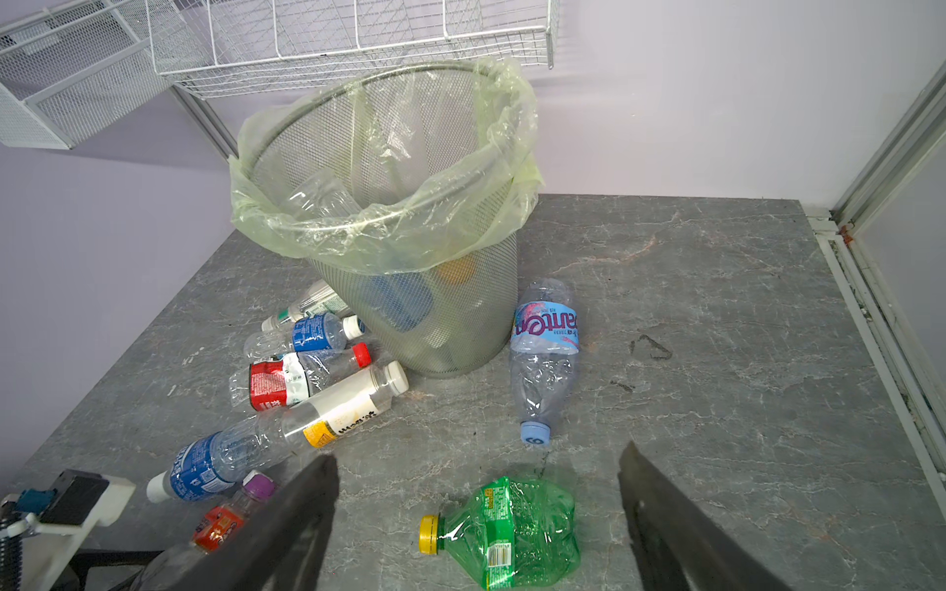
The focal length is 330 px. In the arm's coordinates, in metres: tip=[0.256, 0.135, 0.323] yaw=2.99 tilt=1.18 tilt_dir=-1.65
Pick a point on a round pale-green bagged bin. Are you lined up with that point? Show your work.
Round pale-green bagged bin: at (422, 134)
Going straight down, the gripper lands at: (531, 552)
Gap right in the image ≈ -0.084 m
Gap up in the image ≈ 0.392 m
Image right, in the arm's axes = (cos(yaw), sin(yaw)) = (cos(2.99), sin(2.99)) = (-0.989, 0.151)
Image up, in the arm's axes = (-sin(yaw), cos(yaw)) = (-0.151, -0.989)
Move = gap right × image right + gap up × image up = -0.084 × (-0.989, 0.151) + 0.392 × (-0.151, -0.989) = (0.024, -0.400) m
Target = tip + move = (0.256, 0.135) + (0.024, -0.400) = (0.280, -0.265) m
Length of the move = √(0.024² + (-0.400)²) = 0.401 m
Lined up (within 0.02 m)? 0.401 ≥ 0.02, so no
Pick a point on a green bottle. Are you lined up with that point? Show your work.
Green bottle: at (507, 536)
Going straight down, the gripper lands at: (531, 552)
Gap right in the image ≈ -0.021 m
Gap up in the image ≈ 0.012 m
Image right, in the arm's axes = (cos(yaw), sin(yaw)) = (cos(2.99), sin(2.99)) = (-0.989, 0.151)
Image up, in the arm's axes = (-sin(yaw), cos(yaw)) = (-0.151, -0.989)
Move = gap right × image right + gap up × image up = -0.021 × (-0.989, 0.151) + 0.012 × (-0.151, -0.989) = (0.019, -0.015) m
Target = tip + move = (0.256, 0.135) + (0.019, -0.015) = (0.275, 0.120) m
Length of the move = √(0.019² + (-0.015)²) = 0.024 m
Lined up (within 0.02 m)? 0.024 ≥ 0.02, so no
